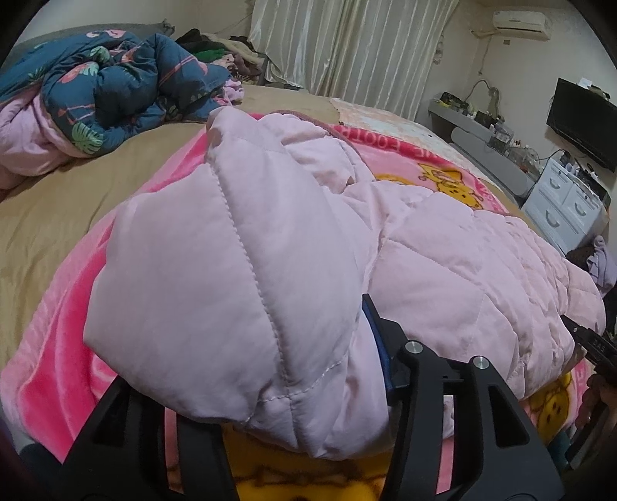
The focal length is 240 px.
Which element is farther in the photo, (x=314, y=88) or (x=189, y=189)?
(x=314, y=88)

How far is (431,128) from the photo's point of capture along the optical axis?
8.186ft

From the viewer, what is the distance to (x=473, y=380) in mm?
56

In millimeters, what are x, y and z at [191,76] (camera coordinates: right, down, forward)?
(-352, -512, 519)

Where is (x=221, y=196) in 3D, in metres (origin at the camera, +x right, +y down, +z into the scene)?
(-0.024, -0.014, 0.063)

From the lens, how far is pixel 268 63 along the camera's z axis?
6.563 ft

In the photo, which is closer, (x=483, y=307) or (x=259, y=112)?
(x=483, y=307)

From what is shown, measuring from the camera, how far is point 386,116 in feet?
4.316

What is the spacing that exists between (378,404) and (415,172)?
63.7 centimetres

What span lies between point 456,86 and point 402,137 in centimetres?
241.3

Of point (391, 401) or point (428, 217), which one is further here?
point (428, 217)

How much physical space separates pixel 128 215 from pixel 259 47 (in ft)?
9.189

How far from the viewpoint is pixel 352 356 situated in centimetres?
7.4

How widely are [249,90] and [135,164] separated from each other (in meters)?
1.136

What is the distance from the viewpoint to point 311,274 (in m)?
0.069

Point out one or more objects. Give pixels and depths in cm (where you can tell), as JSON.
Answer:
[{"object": "crumpled dark blue floral quilt", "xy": [116, 85]}, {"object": "pale pink quilted jacket", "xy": [444, 251], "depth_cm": 15.0}, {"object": "bright pink cartoon blanket", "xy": [58, 347]}, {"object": "tan bedsheet", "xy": [77, 193]}, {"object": "television", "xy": [582, 120]}]

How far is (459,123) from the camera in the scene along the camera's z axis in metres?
1.824

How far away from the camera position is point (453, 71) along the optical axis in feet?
6.309
